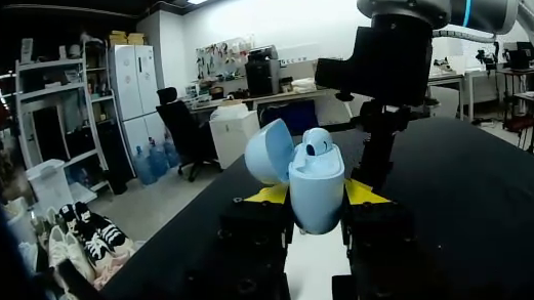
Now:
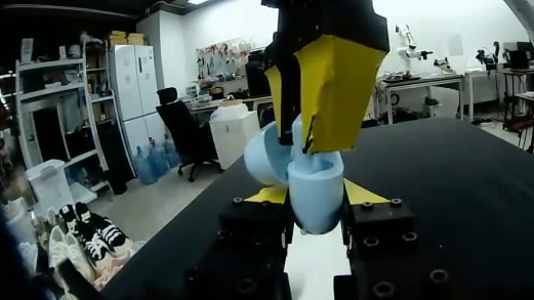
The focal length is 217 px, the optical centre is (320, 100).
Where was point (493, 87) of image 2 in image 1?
[493, 87]
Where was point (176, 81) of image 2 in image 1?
[176, 81]
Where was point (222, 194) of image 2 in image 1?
[222, 193]
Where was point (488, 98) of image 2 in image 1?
[488, 98]
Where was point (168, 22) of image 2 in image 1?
[168, 21]
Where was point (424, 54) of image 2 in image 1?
hidden
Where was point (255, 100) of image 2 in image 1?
[255, 100]
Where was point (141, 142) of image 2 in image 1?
[141, 142]
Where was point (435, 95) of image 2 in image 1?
[434, 95]
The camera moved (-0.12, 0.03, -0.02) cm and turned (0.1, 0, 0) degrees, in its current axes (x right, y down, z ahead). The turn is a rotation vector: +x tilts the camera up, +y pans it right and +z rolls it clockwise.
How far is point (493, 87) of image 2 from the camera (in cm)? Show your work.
Match in image 1: (493, 87)
Lens distortion: too large to triangulate
Depth by eye ≈ 281.2 cm
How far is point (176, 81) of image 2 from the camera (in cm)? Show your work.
Match in image 1: (176, 81)
Lens distortion: too large to triangulate
Depth by eye ≈ 313.5 cm
